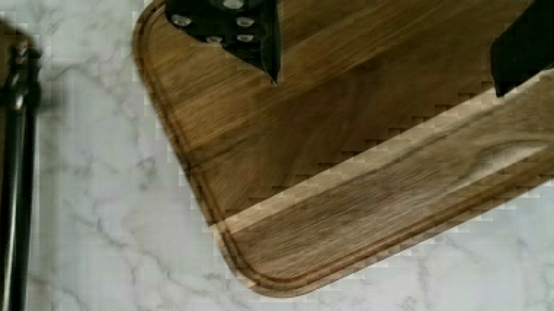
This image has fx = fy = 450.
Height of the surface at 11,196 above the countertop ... 84 mm.
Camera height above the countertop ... 408 mm.
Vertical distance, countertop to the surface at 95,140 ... 0 mm.
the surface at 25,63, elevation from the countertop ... 80 mm.
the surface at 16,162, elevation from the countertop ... 80 mm.
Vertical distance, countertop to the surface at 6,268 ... 84 mm.
